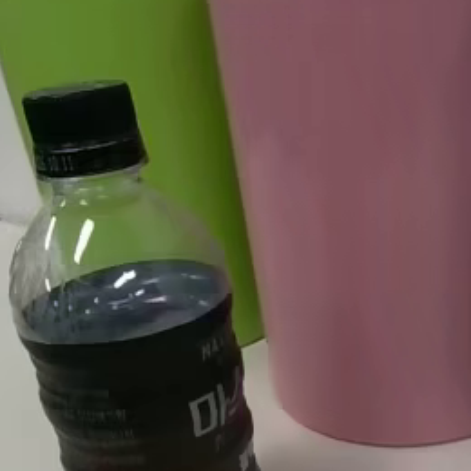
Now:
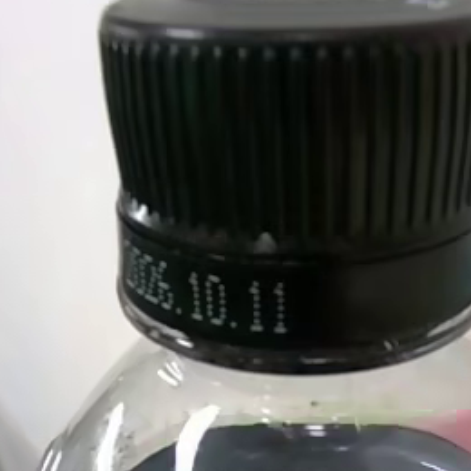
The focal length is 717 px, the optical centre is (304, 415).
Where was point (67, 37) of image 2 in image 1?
out of view
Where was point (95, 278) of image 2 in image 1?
out of view
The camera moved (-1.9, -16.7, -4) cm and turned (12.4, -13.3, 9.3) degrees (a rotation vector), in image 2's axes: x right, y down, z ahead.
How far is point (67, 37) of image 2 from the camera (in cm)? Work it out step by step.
Match in image 1: out of view, so can't triangulate
Estimated depth ≈ 61.2 cm
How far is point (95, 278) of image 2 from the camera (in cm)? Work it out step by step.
Match in image 1: out of view, so can't triangulate
Estimated depth ≈ 77.9 cm
